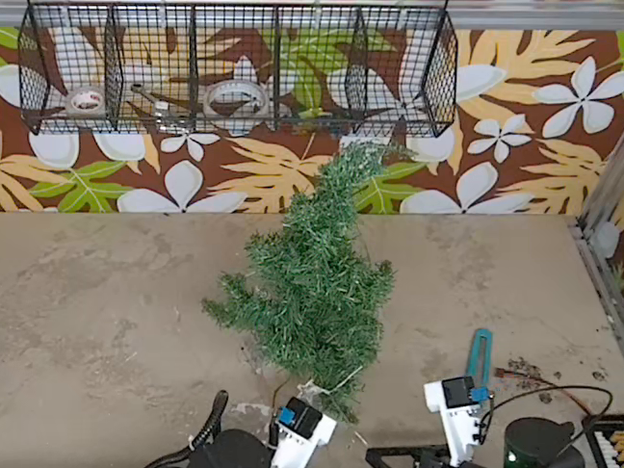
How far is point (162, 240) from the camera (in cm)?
121.2
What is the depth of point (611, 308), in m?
1.152
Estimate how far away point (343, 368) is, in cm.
82.3
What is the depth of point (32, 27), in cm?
94.1
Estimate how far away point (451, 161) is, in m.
1.185
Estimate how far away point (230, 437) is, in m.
0.643
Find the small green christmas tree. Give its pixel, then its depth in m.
(310, 295), 0.790 m
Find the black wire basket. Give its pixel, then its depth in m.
(218, 55), 0.987 m
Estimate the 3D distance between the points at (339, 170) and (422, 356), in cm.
43.9
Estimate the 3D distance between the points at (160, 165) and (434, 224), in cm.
48.8
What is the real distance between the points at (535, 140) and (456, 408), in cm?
60.7
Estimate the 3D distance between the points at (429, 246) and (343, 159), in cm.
53.7
